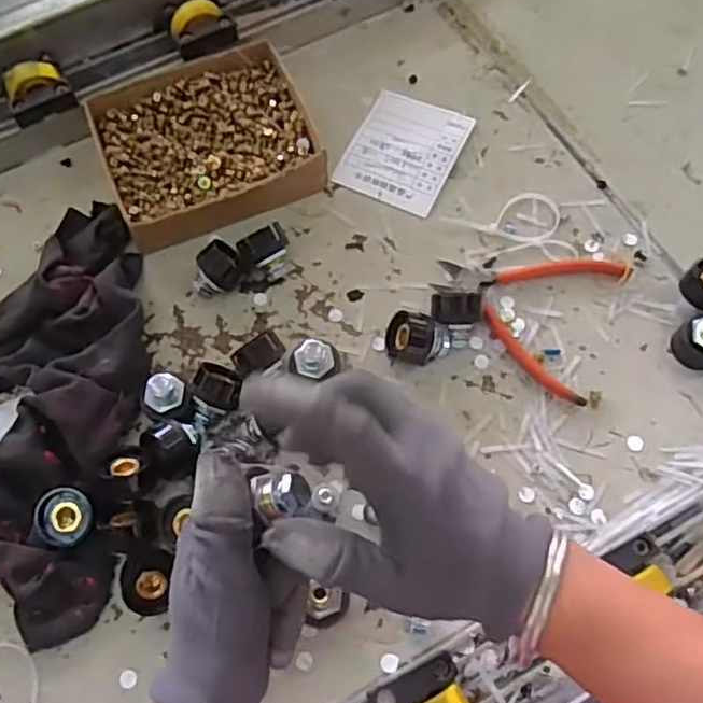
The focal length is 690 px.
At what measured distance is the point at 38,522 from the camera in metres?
0.45

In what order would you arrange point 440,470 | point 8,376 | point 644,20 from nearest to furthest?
point 440,470
point 8,376
point 644,20

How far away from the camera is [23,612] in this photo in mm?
442

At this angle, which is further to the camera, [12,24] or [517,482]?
[12,24]

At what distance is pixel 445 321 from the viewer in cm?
51.7

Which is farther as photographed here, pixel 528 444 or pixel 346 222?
pixel 346 222

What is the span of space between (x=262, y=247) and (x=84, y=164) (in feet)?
0.62

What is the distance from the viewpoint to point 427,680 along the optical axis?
39.2cm

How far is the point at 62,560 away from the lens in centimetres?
44.9

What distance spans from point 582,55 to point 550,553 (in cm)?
51.1

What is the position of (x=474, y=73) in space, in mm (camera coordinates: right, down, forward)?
(109, -250, 640)

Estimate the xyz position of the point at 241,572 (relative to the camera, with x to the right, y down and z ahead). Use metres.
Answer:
(-0.050, 0.099, 0.304)

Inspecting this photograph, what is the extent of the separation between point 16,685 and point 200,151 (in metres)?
0.42

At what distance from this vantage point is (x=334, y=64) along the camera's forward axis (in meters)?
0.64

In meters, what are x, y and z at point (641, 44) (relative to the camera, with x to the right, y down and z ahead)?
(0.262, -0.279, 0.658)

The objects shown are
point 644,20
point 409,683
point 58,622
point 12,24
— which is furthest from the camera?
point 644,20

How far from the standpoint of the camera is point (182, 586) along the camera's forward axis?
0.997 feet

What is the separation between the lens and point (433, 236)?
0.57m

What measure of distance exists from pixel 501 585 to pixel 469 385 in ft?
0.80

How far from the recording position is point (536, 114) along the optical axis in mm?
623

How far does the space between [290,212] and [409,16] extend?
241 millimetres

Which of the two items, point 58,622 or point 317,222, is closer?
point 58,622

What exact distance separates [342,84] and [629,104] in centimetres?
25.2
